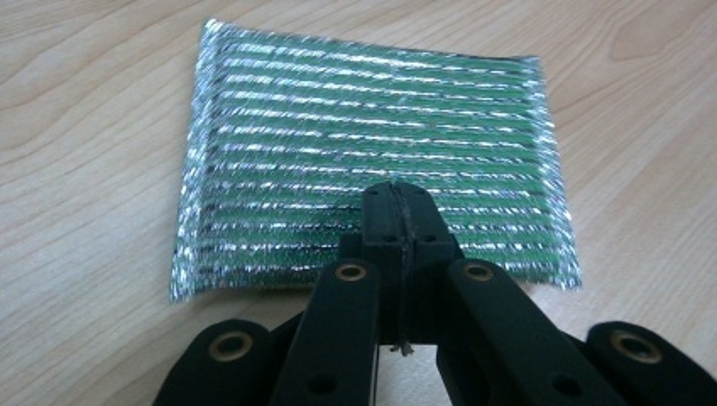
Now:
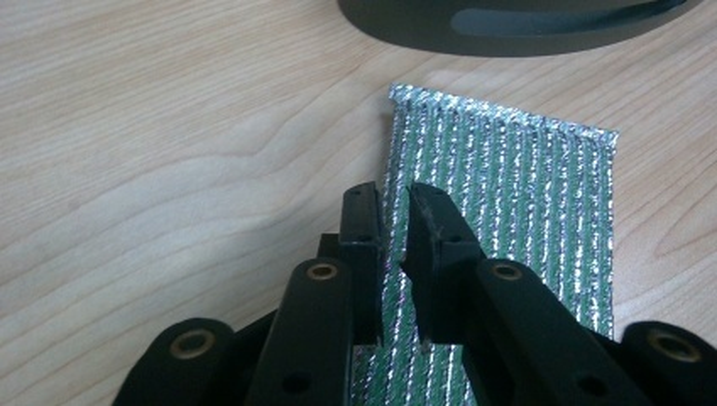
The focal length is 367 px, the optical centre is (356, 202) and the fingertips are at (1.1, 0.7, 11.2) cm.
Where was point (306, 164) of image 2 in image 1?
[63, 97]
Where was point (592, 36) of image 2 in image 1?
out of view
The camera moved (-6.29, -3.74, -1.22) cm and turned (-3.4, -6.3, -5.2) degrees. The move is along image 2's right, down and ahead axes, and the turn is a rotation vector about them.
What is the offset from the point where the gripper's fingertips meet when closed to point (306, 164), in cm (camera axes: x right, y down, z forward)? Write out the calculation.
Same point in image 1: (63, 97)
Lens distortion: small
With the camera's turn undone = (63, 97) rotated by (3.4, 6.3, 5.2) degrees = (130, 59)
Shift in x = 130 - 306 = -176 px
Pixels from centre = 130 - 356 = -226 px
Depth = (focal length * move right - pixels from centre * move ahead) / shift = (367 * (-6.29) - (-226) * (-1.22)) / (-176) = (-2308.43 - 275.72) / (-176) = -2584.15 / (-176) = 14.7 cm
Right of the camera = (x - centre x) * depth / focal length = (306 - 356) * 14.7 / 367 = -2.0 cm
Down from the camera = (y - centre y) * depth / focal length = (164 - 202) * 14.7 / 367 = -1.5 cm
From the fingertips = (right, down, depth) - fingertips = (-2.0, -1.5, 14.7) - (1.1, 0.7, 11.2) = (-3.1, -2.2, 3.5) cm
Is that point where the fingertips would close? no
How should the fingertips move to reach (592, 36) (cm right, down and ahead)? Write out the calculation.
Same point in image 1: out of view, so can't triangulate
Depth: about 16.6 cm
Right of the camera: about 10.8 cm
Down from the camera: about -7.6 cm
From the fingertips = (right, down, depth) - fingertips = (10.8, -7.6, 16.6) - (1.1, 0.7, 11.2) = (9.7, -8.3, 5.4) cm
Is that point where the fingertips would close? no
